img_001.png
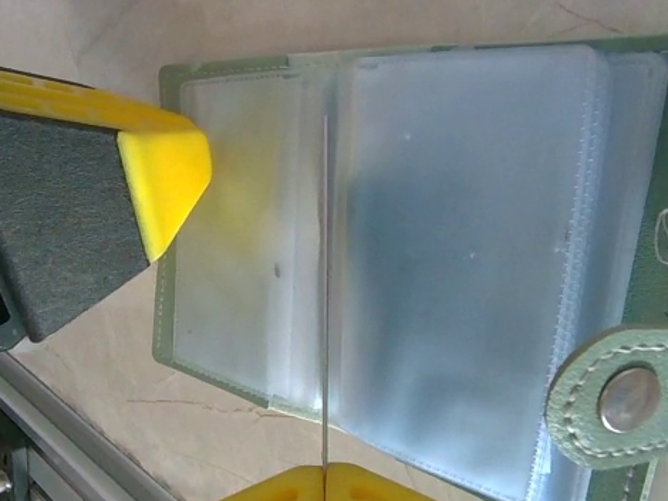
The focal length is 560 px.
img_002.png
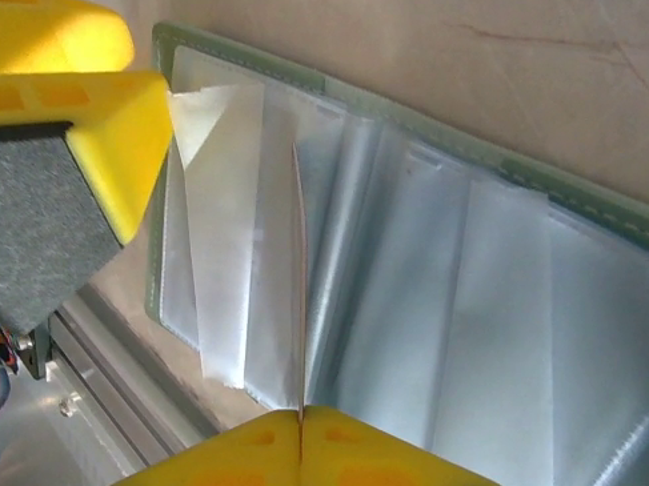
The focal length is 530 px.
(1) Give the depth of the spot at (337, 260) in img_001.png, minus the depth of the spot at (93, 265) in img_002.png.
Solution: 0.8 inches.
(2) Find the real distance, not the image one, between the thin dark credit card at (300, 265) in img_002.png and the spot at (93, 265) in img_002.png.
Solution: 2.0 inches.
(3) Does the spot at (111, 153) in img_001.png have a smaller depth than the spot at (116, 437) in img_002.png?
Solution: Yes.
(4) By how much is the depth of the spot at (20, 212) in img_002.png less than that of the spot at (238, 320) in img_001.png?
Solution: 2.9 inches.
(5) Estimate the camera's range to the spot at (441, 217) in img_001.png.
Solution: 4.7 inches.
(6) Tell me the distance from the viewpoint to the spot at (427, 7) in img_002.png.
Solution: 3.9 inches.
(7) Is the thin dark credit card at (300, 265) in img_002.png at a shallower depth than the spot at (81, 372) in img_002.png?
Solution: Yes.
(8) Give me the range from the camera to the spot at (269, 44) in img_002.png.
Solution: 5.0 inches.
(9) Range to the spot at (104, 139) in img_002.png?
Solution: 4.1 inches.
